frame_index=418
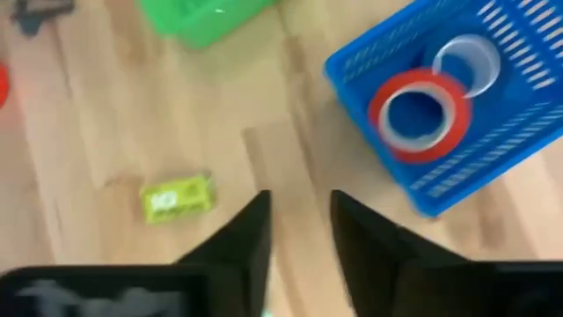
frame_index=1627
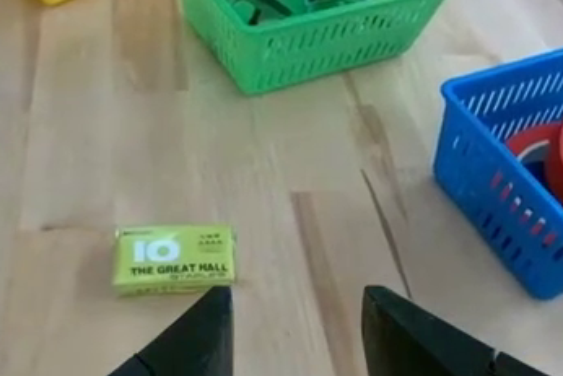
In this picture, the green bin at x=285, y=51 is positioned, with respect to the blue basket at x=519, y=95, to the left.
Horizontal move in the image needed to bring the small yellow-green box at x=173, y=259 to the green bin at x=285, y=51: right.
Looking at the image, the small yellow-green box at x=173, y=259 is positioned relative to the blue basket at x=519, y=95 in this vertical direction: down.
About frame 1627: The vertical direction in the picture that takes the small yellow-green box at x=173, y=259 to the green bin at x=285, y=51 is up.
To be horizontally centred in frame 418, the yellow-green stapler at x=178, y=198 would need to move right.
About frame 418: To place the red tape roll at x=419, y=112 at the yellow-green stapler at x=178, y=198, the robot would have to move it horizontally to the left in the image.
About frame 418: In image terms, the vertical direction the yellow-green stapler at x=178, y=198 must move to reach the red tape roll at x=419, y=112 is up.
